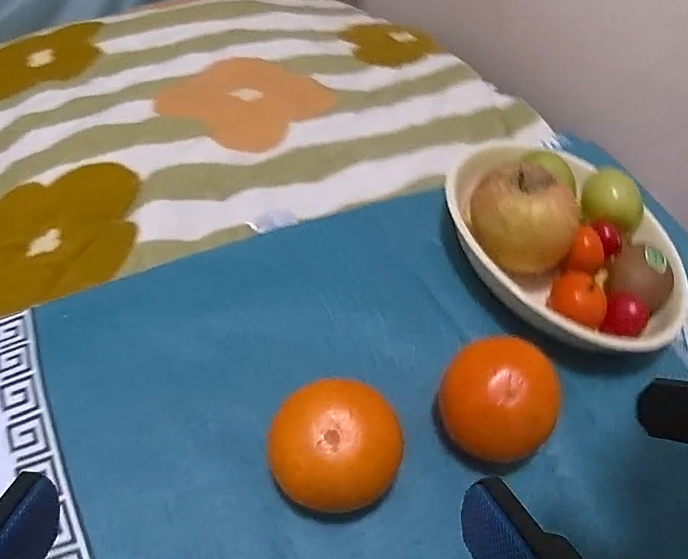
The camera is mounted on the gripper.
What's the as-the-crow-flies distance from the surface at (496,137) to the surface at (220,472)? about 73.1 cm
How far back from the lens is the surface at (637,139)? about 87.1 cm
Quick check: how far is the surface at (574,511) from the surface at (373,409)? about 13.3 cm
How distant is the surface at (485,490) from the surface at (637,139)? about 101.0 cm
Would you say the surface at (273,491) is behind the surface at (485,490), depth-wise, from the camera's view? yes
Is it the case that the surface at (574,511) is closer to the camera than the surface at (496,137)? yes
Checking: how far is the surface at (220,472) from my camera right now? about 21.8 cm
